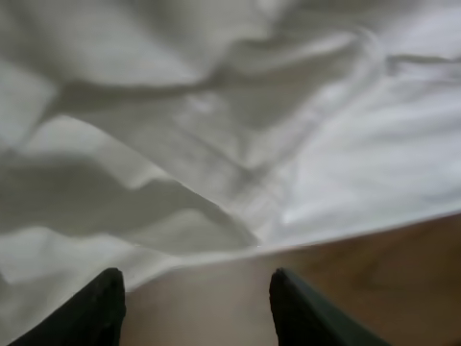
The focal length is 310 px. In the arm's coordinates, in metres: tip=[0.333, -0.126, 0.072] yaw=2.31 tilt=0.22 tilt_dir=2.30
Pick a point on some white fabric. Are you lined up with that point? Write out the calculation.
White fabric: at (169, 134)
Going straight down, the gripper lands at: (164, 175)
Error right in the picture ≈ 0.004 m
Error up in the picture ≈ 0.022 m
Picture right, in the arm's axes = (cos(yaw), sin(yaw)) = (cos(2.31), sin(2.31)) = (-0.674, 0.739)
Picture up, in the arm's axes = (-sin(yaw), cos(yaw)) = (-0.739, -0.674)
Move = error right · picture right + error up · picture up = 0.004 · (-0.674, 0.739) + 0.022 · (-0.739, -0.674) = (-0.019, -0.012) m
Target = tip + move = (0.333, -0.126) + (-0.019, -0.012) = (0.314, -0.138) m
Distance to move = √((-0.019)² + (-0.012)²) = 0.022 m
Lined up (within 0.02 m)? 0.022 ≥ 0.02, so no
